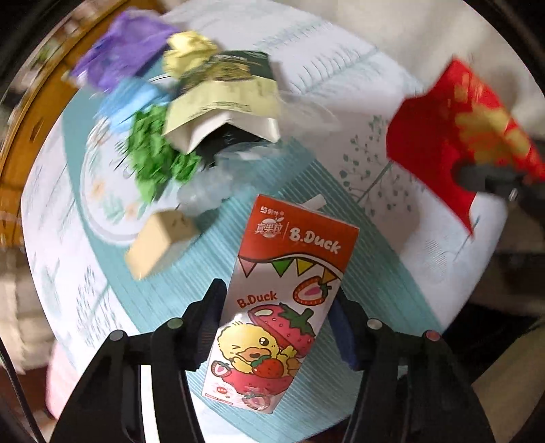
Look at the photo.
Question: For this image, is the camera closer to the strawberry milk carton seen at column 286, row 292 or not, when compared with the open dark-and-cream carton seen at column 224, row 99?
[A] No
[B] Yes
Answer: [B]

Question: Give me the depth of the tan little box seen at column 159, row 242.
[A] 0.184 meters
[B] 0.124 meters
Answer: [B]

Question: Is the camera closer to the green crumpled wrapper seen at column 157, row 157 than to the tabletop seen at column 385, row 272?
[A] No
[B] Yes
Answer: [B]

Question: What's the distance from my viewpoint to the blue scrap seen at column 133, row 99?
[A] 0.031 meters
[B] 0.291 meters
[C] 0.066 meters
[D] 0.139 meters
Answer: [D]

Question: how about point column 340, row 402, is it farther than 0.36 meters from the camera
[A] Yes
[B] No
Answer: [B]

